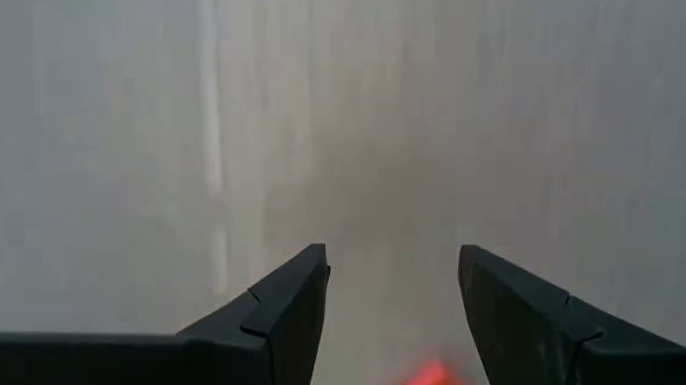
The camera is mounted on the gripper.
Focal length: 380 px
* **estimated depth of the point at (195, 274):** 0.199 m
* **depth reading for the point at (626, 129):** 0.190 m
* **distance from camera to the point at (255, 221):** 0.196 m
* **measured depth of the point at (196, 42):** 0.189 m
